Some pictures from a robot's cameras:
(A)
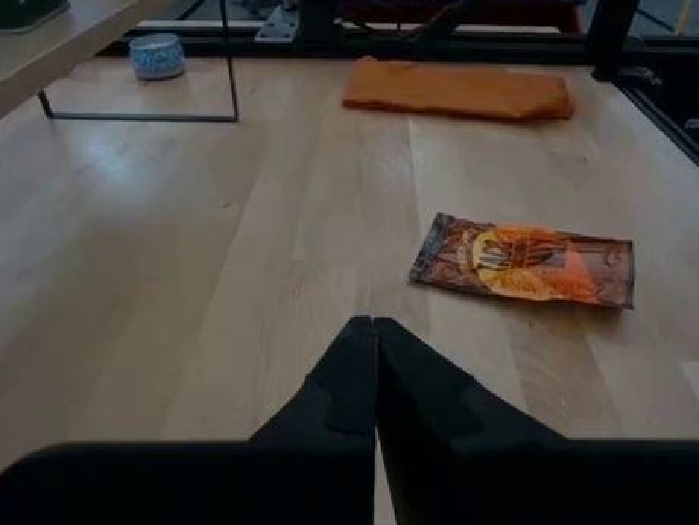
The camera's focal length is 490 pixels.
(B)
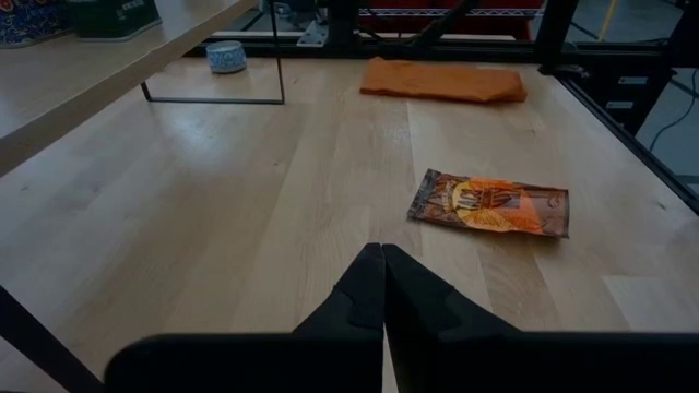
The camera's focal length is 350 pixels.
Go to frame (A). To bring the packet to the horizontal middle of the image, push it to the left.
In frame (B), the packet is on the right.
